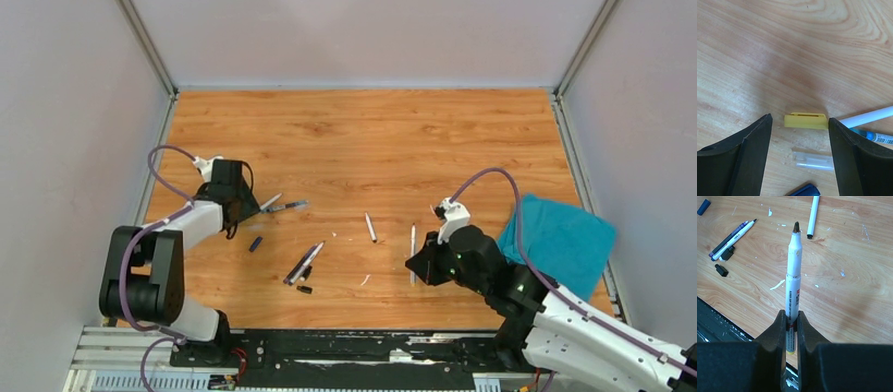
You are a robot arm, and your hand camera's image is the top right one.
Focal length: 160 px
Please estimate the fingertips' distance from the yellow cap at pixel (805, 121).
Approximately 0.006 m.
